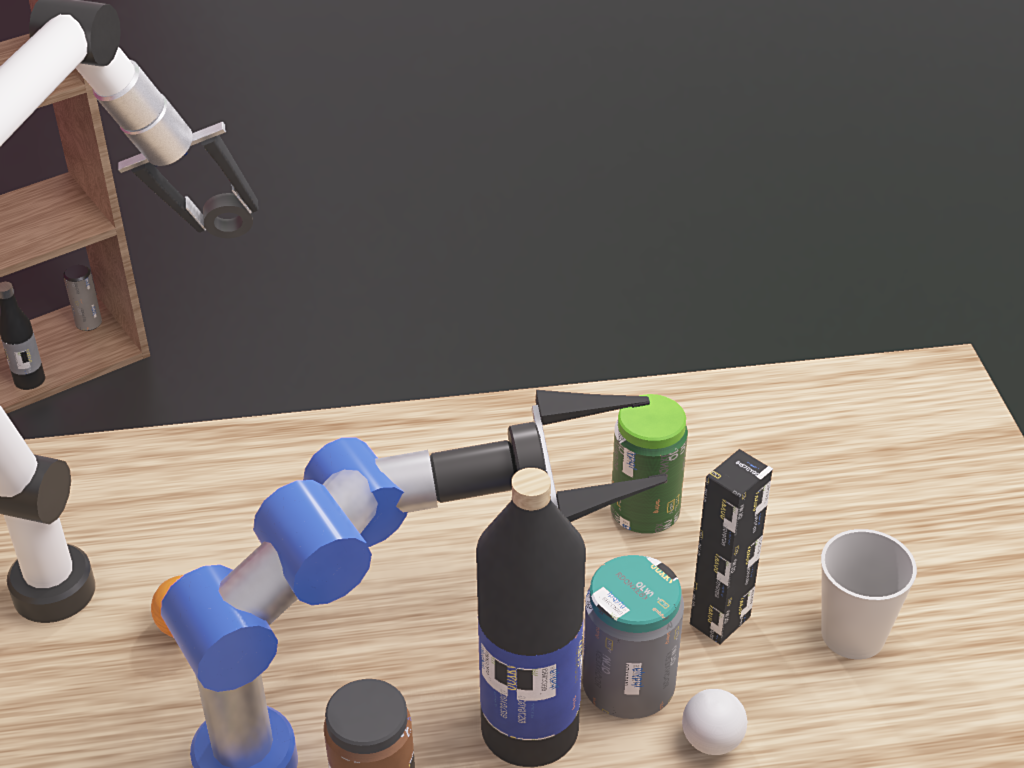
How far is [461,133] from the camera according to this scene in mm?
3737

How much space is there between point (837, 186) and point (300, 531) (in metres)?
2.58

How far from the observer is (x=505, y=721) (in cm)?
133.7

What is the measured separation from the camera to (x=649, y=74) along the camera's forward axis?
12.912 ft

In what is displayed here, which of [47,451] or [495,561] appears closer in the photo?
[495,561]

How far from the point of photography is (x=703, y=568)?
1.43 m

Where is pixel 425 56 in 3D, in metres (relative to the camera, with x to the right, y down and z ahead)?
(-0.221, -0.838, 4.007)

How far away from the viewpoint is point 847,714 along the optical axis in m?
1.41

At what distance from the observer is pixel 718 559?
140.5cm

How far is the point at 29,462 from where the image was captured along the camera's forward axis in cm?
138.2

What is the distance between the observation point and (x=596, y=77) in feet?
12.88

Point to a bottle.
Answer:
[530, 626]

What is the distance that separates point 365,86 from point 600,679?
2744 millimetres

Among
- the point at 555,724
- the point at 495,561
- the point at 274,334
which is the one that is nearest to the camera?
the point at 495,561

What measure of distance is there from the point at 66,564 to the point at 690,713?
602mm

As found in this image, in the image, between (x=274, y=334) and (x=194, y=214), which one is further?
(x=274, y=334)

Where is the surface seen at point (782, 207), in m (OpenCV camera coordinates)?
(0.606, -0.395, 3.505)

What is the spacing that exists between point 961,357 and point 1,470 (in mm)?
1048

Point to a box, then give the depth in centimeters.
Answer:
[729, 545], 138.3 centimeters
